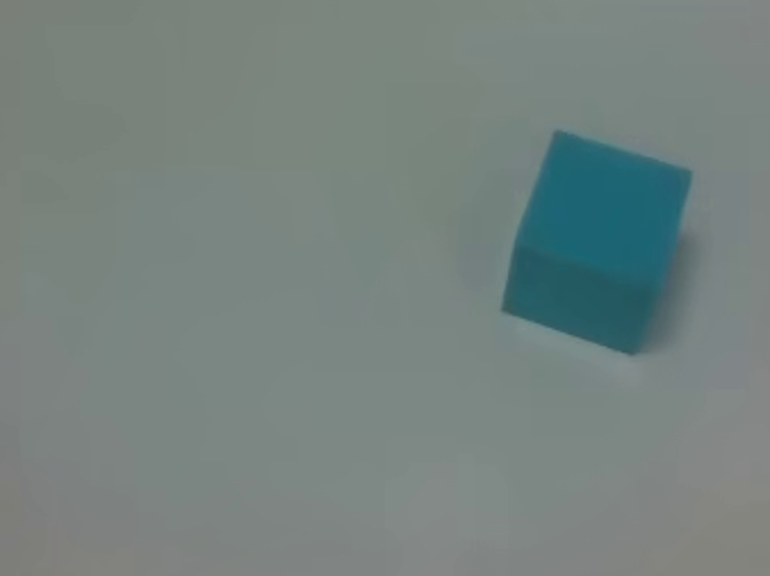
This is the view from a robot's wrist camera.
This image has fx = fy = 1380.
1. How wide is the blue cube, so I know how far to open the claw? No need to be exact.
Approximately 0.04 metres.
